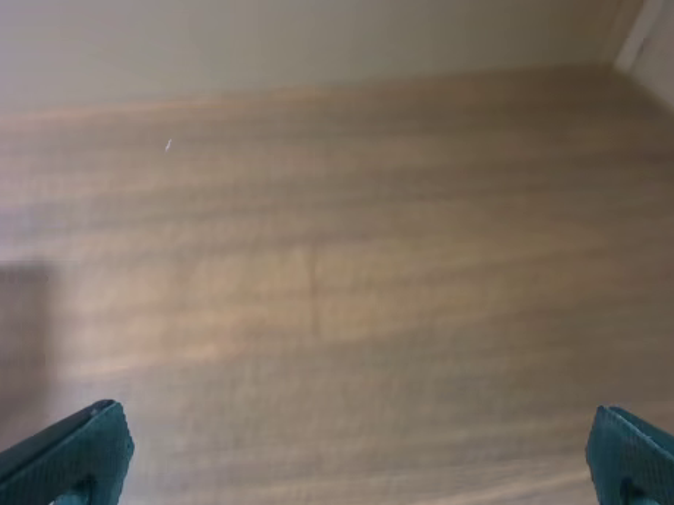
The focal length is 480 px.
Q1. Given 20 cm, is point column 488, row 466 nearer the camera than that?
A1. No.

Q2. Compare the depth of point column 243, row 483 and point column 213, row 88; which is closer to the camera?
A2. Point column 243, row 483.

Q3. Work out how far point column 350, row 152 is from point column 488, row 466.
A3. ~34.0 cm.

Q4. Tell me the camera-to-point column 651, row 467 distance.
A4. ~7.3 cm.

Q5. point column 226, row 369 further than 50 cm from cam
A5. No.

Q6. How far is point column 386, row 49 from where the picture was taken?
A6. ~60.1 cm.

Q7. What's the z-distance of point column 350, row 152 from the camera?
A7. ~51.5 cm.

